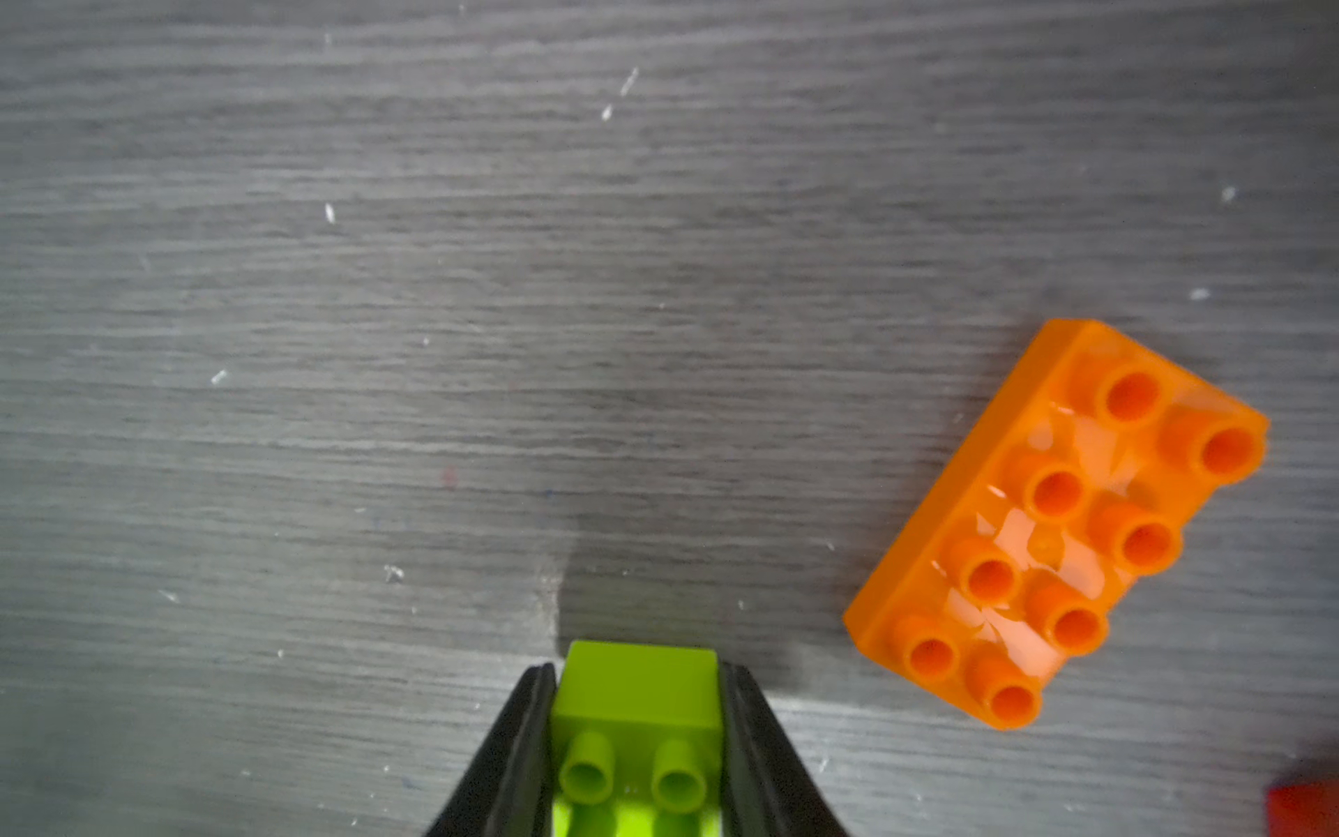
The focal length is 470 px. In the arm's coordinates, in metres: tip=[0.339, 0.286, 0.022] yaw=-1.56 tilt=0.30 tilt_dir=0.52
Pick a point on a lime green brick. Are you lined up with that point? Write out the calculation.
Lime green brick: at (636, 695)
Spot straight below the gripper: (655, 688)
Gap right in the image ≈ -0.002 m
Gap up in the image ≈ 0.007 m
Image right, in the arm's axes = (cos(yaw), sin(yaw)) = (cos(-1.56), sin(-1.56)) = (0.011, -1.000)
Image up, in the arm's axes = (-sin(yaw), cos(yaw)) = (1.000, 0.011)
Move = gap right × image right + gap up × image up = -0.002 × (0.011, -1.000) + 0.007 × (1.000, 0.011) = (0.007, 0.002) m
Goal = tip + move = (0.339, 0.286) + (0.007, 0.002) = (0.346, 0.288) m
Length of the move = √(0.007² + 0.002²) = 0.007 m
Lined up (within 0.02 m)? 0.007 < 0.02, so yes
